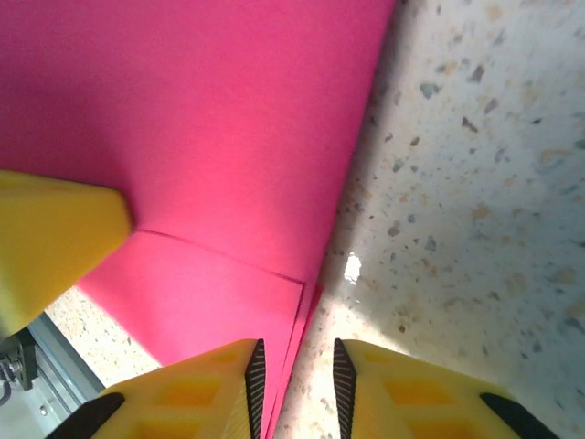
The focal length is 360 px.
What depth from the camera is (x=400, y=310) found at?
9.6 cm

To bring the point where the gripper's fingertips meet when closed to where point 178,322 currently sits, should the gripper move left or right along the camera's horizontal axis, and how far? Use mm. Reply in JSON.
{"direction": "left", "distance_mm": 46}

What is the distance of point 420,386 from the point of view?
0.069 m

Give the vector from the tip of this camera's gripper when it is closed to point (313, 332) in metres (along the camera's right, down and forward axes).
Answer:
(0.005, 0.001, 0.024)

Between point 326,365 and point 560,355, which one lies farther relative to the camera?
point 326,365

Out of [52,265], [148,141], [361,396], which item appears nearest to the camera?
[361,396]

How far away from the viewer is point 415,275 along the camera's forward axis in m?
0.092

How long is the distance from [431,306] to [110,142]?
0.109 meters

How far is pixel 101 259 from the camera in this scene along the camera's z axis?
0.106 metres

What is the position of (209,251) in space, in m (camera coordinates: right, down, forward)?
(-0.028, 0.009, 0.119)

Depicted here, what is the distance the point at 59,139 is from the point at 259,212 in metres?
0.075

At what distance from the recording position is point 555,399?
3.08 inches

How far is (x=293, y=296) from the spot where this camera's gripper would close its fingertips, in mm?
23

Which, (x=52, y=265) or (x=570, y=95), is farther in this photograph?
(x=52, y=265)

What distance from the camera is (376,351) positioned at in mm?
80

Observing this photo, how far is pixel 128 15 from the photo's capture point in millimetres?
103

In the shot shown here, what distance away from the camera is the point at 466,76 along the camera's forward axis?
75 millimetres

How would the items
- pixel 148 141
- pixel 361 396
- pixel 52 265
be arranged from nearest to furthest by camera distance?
pixel 361 396
pixel 52 265
pixel 148 141

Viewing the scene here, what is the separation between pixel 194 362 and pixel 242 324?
5.0cm

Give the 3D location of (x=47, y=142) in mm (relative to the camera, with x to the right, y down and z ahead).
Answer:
(-84, -28, 121)

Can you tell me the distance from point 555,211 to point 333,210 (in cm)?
5.1

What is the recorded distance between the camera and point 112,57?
10.8 cm

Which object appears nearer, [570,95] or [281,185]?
[570,95]

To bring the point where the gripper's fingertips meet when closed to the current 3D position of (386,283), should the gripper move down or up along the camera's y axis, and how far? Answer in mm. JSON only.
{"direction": "up", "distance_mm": 18}

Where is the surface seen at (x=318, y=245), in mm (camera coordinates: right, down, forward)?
(7, 7, 105)
